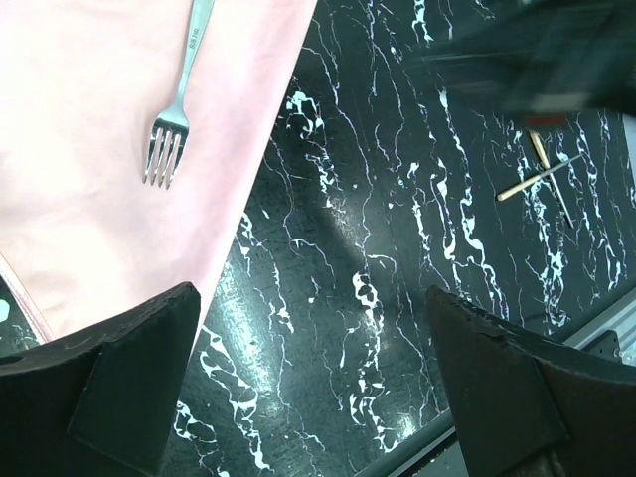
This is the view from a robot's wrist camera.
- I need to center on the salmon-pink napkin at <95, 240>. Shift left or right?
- Left.
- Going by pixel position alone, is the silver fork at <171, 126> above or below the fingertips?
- Above.
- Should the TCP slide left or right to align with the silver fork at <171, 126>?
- Left.
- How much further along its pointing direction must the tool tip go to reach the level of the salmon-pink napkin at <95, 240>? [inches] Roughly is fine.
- Roughly 4 in.
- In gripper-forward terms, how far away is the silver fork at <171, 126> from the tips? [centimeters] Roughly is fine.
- Roughly 19 cm.
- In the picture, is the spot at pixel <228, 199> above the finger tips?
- Yes.
